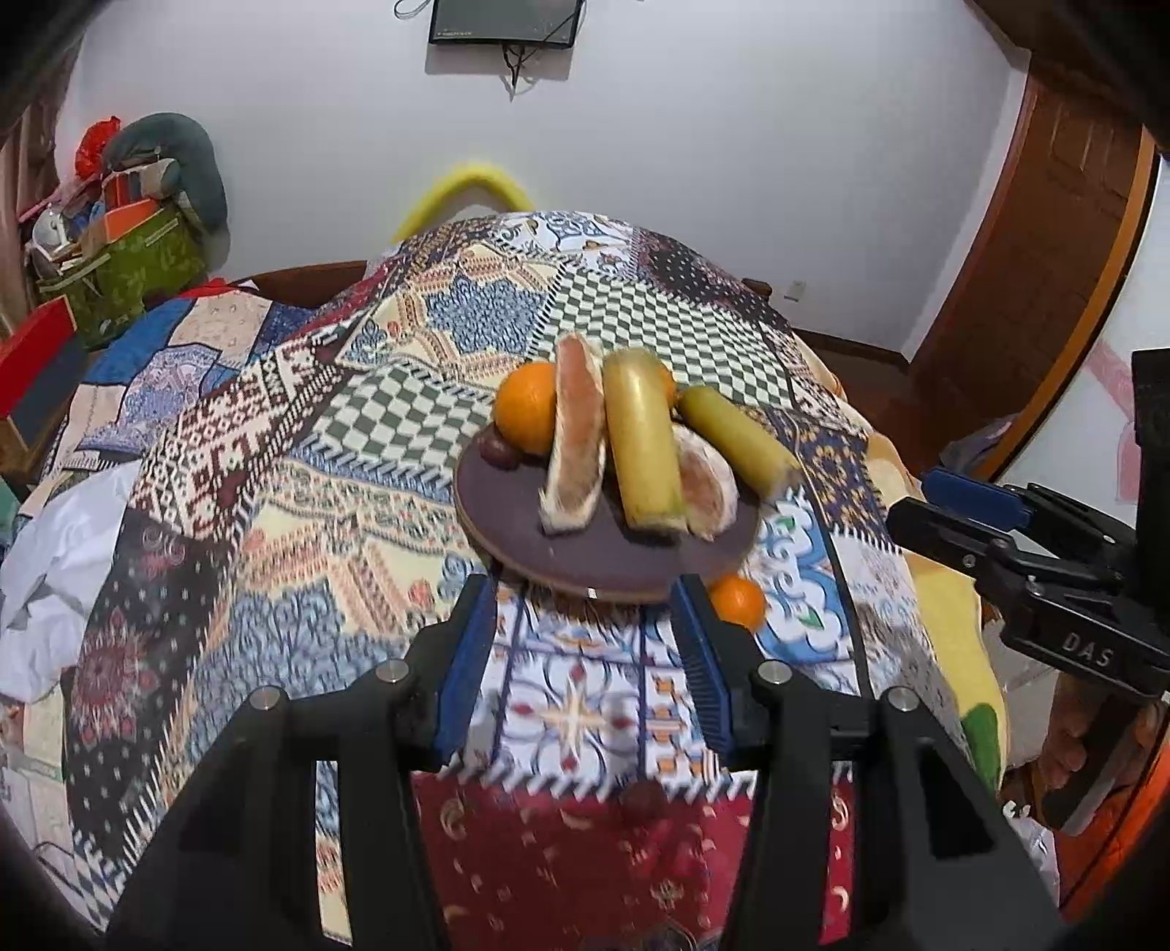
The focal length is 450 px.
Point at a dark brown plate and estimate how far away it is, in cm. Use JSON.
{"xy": [611, 562], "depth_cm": 24.4}
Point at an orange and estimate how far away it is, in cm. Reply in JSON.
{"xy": [526, 397], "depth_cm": 28.1}
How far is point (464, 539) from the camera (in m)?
0.24
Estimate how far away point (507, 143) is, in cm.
106.0
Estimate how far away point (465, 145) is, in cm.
103.8
